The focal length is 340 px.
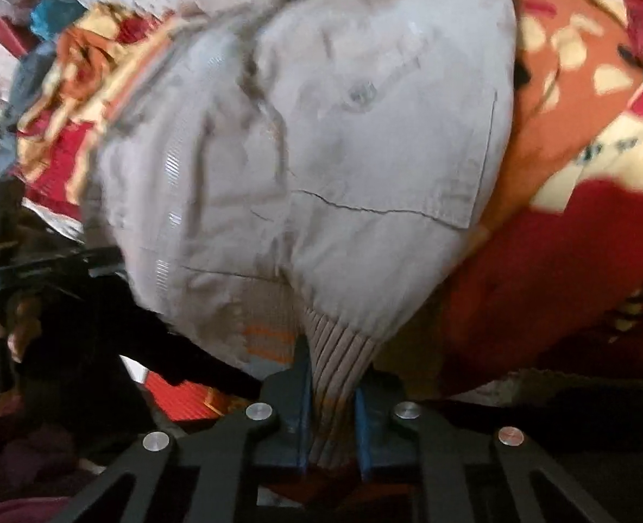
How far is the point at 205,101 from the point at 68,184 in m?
0.338

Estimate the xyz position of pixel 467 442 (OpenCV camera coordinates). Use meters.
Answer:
(0.034, 0.042, 0.065)

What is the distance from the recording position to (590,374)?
126 millimetres

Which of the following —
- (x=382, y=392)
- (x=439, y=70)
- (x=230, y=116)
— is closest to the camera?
(x=382, y=392)

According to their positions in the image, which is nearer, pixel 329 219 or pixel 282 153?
pixel 329 219

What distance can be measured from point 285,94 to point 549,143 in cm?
15.5

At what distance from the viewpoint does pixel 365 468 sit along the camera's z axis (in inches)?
2.47

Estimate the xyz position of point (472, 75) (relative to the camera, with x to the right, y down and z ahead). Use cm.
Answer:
(7.3, -9.0, 13.3)

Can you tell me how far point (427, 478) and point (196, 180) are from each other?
18.3 cm

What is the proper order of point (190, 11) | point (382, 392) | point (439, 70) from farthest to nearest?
point (190, 11) > point (439, 70) > point (382, 392)

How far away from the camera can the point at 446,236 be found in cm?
10.7

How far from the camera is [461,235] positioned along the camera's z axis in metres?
0.106

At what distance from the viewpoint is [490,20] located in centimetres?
13.3

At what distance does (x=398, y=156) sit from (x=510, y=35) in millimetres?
103

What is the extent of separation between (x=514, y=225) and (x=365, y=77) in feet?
0.359

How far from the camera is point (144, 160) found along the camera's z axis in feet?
0.671

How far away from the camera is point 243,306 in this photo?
15.5cm

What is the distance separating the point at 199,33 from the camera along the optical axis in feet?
1.057

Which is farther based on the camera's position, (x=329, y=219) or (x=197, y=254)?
(x=197, y=254)

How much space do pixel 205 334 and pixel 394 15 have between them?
23.8 centimetres

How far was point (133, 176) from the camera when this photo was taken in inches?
8.26

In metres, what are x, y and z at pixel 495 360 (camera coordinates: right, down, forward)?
(0.075, 0.043, 0.127)

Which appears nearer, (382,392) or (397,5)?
(382,392)
